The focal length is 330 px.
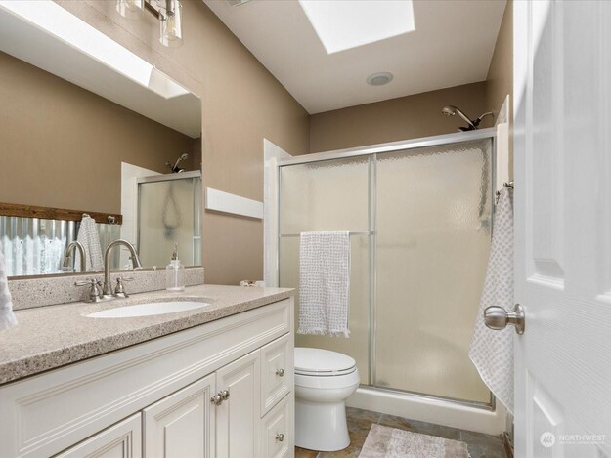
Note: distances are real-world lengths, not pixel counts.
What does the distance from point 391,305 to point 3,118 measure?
6.88ft

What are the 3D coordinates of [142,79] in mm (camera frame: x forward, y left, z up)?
(1480, 736, 674)

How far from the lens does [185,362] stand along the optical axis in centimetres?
90

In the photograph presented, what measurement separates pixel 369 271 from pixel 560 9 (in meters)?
1.86

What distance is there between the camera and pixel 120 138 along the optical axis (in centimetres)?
139

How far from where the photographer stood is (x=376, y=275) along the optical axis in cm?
223

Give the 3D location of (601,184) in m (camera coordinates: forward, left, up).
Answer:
(0.38, -0.34, 0.05)

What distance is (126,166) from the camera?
55.5 inches

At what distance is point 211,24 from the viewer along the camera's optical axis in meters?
1.90

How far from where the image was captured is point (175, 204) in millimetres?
1642

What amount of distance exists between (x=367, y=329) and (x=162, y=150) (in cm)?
168

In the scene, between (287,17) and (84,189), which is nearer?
(84,189)

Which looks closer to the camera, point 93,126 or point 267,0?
point 93,126

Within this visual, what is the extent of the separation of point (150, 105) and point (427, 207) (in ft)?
5.50

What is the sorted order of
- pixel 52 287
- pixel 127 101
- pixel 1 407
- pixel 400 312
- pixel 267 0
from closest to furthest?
pixel 1 407 < pixel 52 287 < pixel 127 101 < pixel 267 0 < pixel 400 312

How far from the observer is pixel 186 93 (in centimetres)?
171

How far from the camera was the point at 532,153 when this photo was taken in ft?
2.10

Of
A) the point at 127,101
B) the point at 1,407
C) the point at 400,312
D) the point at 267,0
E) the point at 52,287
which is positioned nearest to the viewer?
the point at 1,407

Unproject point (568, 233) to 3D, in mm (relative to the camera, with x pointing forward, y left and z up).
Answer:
(471, -375, -7)

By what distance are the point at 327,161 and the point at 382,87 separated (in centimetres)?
92

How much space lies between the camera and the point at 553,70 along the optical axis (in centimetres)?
53

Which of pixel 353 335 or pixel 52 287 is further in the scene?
pixel 353 335

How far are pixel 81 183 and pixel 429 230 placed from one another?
1.86 metres
